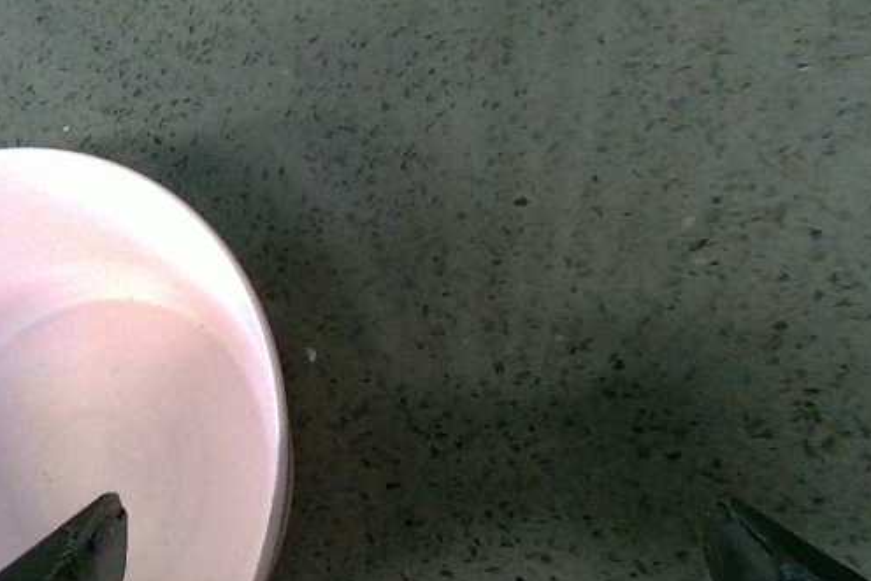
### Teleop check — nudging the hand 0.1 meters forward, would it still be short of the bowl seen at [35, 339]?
No.

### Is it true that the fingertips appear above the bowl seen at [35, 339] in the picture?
No.

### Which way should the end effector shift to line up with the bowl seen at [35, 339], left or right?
Left.

